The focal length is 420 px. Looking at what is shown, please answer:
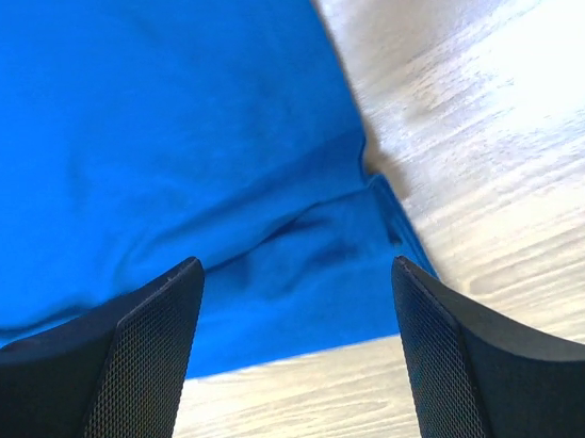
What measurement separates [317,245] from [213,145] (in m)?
0.08

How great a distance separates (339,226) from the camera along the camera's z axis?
0.23 m

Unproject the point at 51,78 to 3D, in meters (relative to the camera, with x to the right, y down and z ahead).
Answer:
(-0.124, -0.073, 0.218)

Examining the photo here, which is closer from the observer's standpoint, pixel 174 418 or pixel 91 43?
pixel 174 418

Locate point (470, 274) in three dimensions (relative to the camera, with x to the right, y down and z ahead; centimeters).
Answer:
(9.8, 3.0, 22.5)

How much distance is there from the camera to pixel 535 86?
0.540 feet

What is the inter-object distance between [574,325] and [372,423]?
173 millimetres

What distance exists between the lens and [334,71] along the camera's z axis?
0.595 ft

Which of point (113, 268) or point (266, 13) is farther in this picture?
point (113, 268)

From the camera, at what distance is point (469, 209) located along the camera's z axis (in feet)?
0.67

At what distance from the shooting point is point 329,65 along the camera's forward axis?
180 mm

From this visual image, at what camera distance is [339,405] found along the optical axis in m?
0.33

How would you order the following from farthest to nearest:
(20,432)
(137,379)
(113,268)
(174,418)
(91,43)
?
(113,268) → (91,43) → (174,418) → (137,379) → (20,432)

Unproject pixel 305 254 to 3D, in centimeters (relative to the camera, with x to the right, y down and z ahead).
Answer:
(0.8, 2.0, 24.3)

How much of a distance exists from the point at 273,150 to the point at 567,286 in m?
0.17

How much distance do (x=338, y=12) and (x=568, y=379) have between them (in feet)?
0.52

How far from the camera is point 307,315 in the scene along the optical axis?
0.27 metres

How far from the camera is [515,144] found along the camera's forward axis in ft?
0.59

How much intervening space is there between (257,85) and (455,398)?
0.508ft

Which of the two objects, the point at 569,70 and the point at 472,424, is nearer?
the point at 472,424

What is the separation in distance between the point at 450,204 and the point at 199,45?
141mm

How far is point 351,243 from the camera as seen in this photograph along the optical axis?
22.9cm

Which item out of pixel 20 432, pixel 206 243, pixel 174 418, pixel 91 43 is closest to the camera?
pixel 20 432
